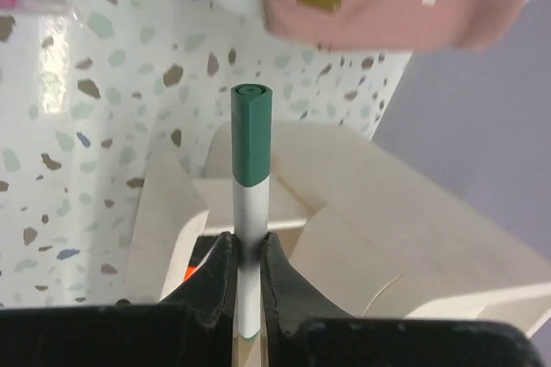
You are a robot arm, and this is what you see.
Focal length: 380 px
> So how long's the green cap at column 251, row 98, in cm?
3.1 cm
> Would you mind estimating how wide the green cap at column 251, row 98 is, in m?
0.011 m
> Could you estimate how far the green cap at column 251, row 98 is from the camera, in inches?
4.1 in
